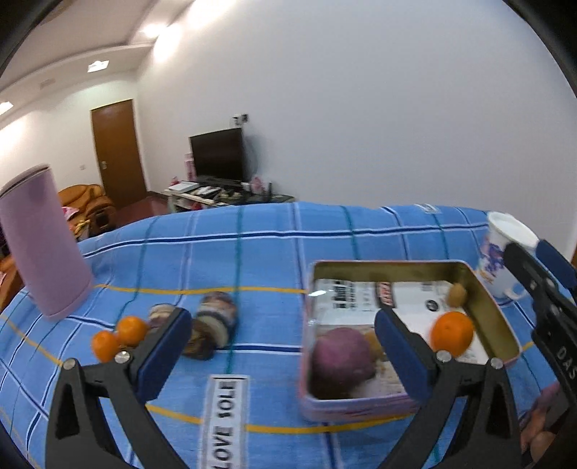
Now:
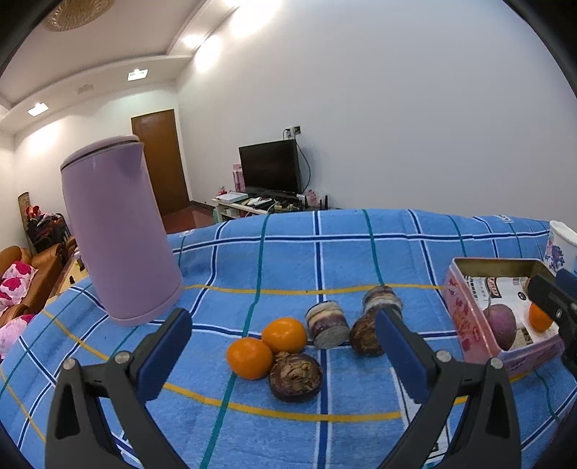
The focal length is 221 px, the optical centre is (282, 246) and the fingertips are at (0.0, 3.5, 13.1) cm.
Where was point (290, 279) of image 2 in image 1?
[162, 279]
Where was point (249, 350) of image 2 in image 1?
[103, 340]
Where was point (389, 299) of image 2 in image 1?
[213, 306]
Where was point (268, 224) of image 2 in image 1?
[153, 227]
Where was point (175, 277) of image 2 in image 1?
[83, 278]
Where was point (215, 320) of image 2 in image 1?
[101, 315]
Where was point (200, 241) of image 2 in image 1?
[106, 244]
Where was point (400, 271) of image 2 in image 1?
[264, 272]
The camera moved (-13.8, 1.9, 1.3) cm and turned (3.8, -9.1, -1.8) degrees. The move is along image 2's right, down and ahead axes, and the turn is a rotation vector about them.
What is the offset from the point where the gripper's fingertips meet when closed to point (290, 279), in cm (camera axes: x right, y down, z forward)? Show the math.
Match in image 1: (162, 279)
Lens distortion: too large to triangulate
Depth ≈ 28.4 cm
Right of the camera = (x - centre x) * depth / focal length = (290 - 282) * 28.4 / 221 = 1.0 cm
Down from the camera = (y - centre y) * depth / focal length = (279 - 246) * 28.4 / 221 = 4.2 cm
From the fingertips = (right, down, depth) - fingertips = (1.0, 4.2, 28.4) - (0.0, 3.5, 13.1) = (1.0, 0.7, 15.3) cm
Between the fingers? no
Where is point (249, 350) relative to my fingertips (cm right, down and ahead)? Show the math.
Match in image 1: (103, 340)
Lens distortion: too large to triangulate
Depth ≈ 16.5 cm
Right of the camera ≈ -2.7 cm
Down from the camera ≈ 8.5 cm
From the fingertips = (right, down, depth) - fingertips = (-2.7, 8.5, 16.5) - (0.0, 3.5, 13.1) = (-2.7, 5.0, 3.4) cm
Between the fingers? no
